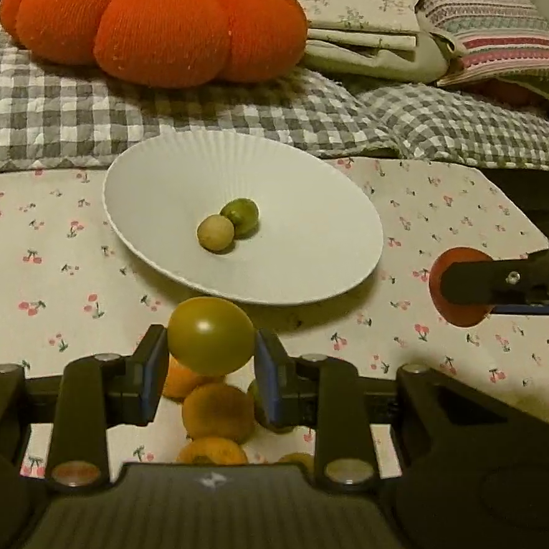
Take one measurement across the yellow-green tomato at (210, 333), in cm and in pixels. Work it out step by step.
Actual size ≈ 2.6 cm
Opposite edges: (205, 375), (216, 298)
Size in the image = √((216 - 205)² + (375 - 298)²) = 78 px
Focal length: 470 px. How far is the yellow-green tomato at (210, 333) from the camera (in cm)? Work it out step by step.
Depth = focal length × actual size / size in the image = 470 × 2.6 / 78 = 15.7 cm
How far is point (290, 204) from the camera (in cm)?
38.7
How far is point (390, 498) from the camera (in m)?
0.054
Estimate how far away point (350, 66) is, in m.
0.639
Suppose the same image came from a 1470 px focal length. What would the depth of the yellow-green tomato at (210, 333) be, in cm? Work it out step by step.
Depth = focal length × actual size / size in the image = 1470 × 2.6 / 78 = 49.0 cm
